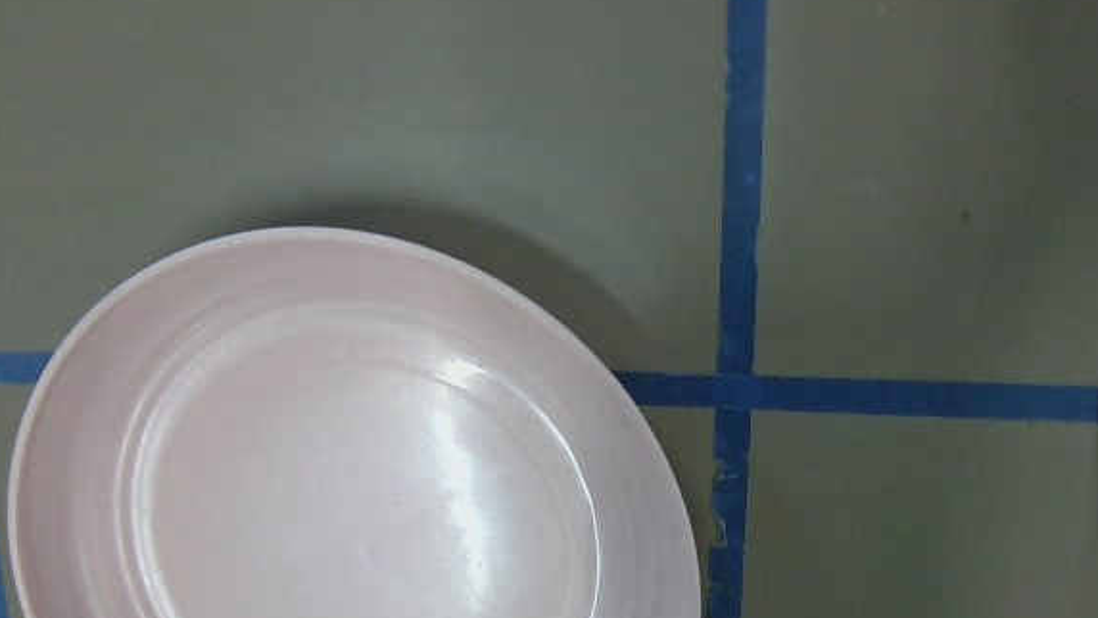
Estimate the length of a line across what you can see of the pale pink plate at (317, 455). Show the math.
Actual span ≈ 19.9 cm
Edge pixels: (10, 522), (686, 522)
Apparent span = 686 − 10 = 676 px
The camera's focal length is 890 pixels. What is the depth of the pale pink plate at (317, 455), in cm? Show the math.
Distance = focal length × actual span / apparent span = 890 × 19.9 / 676 = 26.2 cm
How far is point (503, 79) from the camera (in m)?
0.235
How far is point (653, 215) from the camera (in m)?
0.238
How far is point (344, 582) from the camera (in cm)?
27.3
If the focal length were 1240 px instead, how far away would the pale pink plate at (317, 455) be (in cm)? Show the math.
Distance = focal length × actual span / apparent span = 1240 × 19.9 / 676 = 36.5 cm
